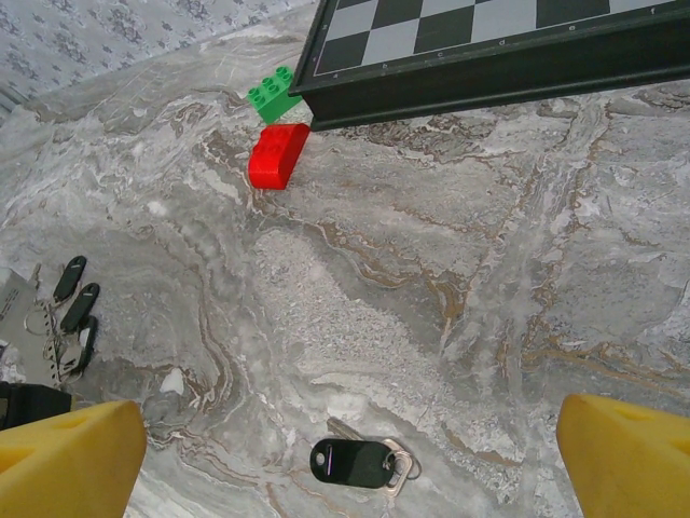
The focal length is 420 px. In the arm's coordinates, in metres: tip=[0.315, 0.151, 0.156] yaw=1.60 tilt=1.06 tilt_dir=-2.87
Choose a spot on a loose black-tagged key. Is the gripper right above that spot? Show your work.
Loose black-tagged key: pixel (347, 463)
Spot straight below the gripper: (464, 475)
Error right in the image ≈ -0.059 m
Error up in the image ≈ 0.009 m
Image right, in the arm's axes = (cos(yaw), sin(yaw)) = (cos(1.60), sin(1.60)) = (-0.029, 1.000)
Image up, in the arm's axes = (-sin(yaw), cos(yaw)) = (-1.000, -0.029)
Move = error right × image right + error up × image up = -0.059 × (-0.029, 1.000) + 0.009 × (-1.000, -0.029) = (-0.007, -0.059) m
Goal = tip + move = (0.315, 0.151) + (-0.007, -0.059) = (0.308, 0.092) m
Length of the move = √((-0.007)² + (-0.059)²) = 0.059 m
Lined up (within 0.02 m)? 0.059 ≥ 0.02, so no
